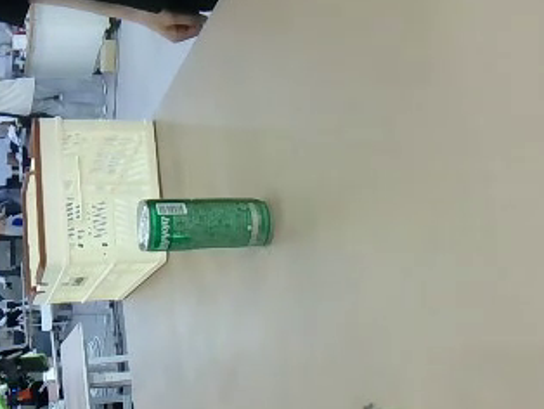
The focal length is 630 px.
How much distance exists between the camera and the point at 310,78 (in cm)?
58.6

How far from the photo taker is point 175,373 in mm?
944

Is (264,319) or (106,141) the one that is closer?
(264,319)

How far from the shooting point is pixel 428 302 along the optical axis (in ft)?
1.410

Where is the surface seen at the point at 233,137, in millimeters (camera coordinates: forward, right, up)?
(744, -45, 80)

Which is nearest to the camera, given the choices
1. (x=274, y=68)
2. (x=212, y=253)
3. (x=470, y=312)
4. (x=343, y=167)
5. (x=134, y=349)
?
(x=470, y=312)

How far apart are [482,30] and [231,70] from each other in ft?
1.403

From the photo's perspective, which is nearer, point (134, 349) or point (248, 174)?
point (248, 174)

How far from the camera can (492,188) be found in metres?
0.378

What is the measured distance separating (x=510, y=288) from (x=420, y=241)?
9.0 centimetres

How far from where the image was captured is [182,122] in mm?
925

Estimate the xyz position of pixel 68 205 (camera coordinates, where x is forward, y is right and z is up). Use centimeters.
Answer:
(91.0, -30.4, 0.2)

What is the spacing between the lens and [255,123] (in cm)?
68.6

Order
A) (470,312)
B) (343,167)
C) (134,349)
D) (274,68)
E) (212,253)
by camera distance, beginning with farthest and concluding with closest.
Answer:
(134,349) > (212,253) > (274,68) > (343,167) > (470,312)

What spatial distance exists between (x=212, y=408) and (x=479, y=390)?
49.2 centimetres

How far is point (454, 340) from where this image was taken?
0.403 metres

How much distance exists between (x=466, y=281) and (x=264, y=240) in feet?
0.955

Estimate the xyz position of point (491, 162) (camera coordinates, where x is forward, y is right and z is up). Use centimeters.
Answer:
(37.9, 13.7, 2.8)

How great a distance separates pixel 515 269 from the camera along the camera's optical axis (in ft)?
1.176

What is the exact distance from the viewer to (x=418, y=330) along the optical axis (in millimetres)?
438

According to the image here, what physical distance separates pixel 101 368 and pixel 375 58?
10.741ft

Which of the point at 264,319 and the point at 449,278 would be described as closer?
the point at 449,278

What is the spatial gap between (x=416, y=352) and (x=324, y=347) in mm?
128
